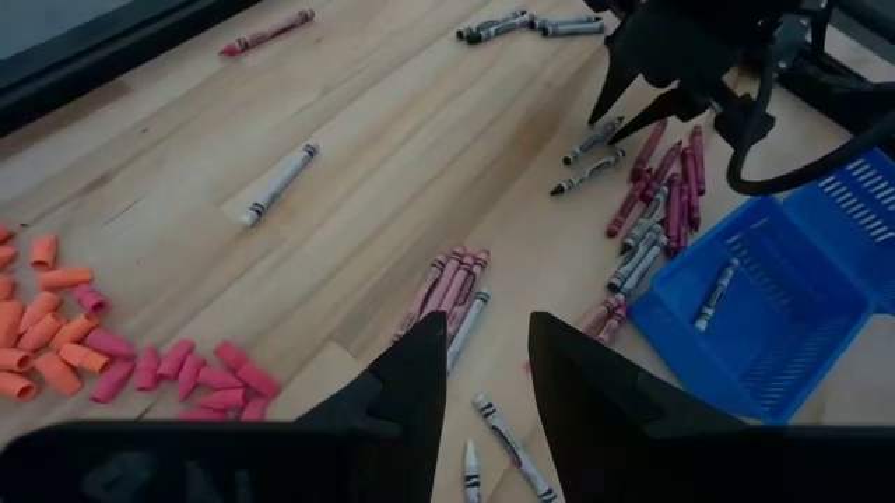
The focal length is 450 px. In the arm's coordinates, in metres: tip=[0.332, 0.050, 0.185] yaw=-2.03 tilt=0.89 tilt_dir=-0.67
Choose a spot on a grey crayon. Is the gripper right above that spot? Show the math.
Grey crayon: at (718, 292)
Spot straight below the gripper: (390, 438)
Error right in the image ≈ 0.250 m
Error up in the image ≈ 0.112 m
Image right, in the arm's axes = (cos(yaw), sin(yaw)) = (cos(-2.03), sin(-2.03)) = (-0.443, -0.896)
Image up, in the arm's axes = (-sin(yaw), cos(yaw)) = (0.896, -0.443)
Move = error right × image right + error up × image up = 0.250 × (-0.443, -0.896) + 0.112 × (0.896, -0.443) = (-0.010, -0.274) m
Target = tip + move = (0.332, 0.050) + (-0.010, -0.274) = (0.322, -0.224) m
Distance to move = √((-0.010)² + (-0.274)²) = 0.274 m
Lined up (within 0.02 m)? 0.274 ≥ 0.02, so no
